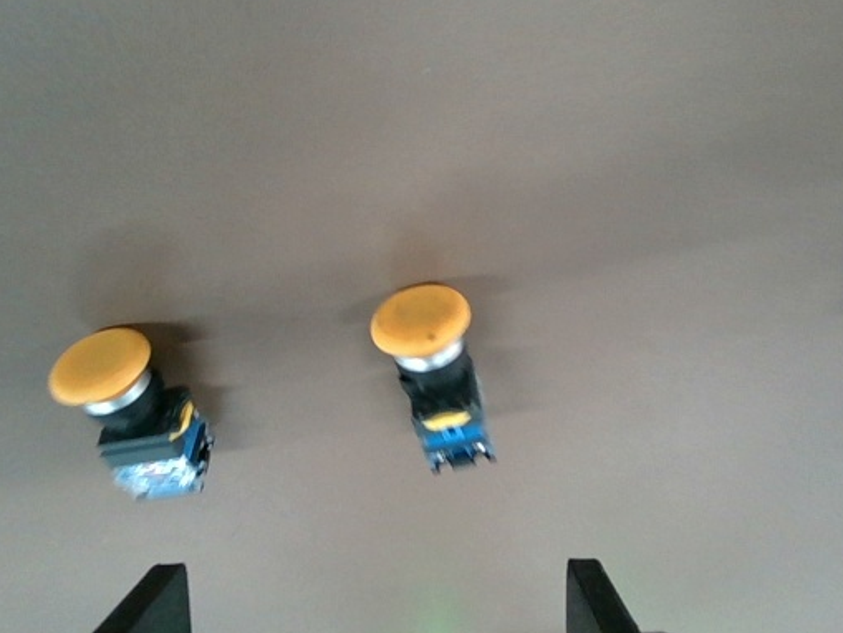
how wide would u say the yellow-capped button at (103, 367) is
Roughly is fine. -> Around 4 centimeters.
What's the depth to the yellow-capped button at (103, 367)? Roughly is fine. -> Around 25 centimeters.
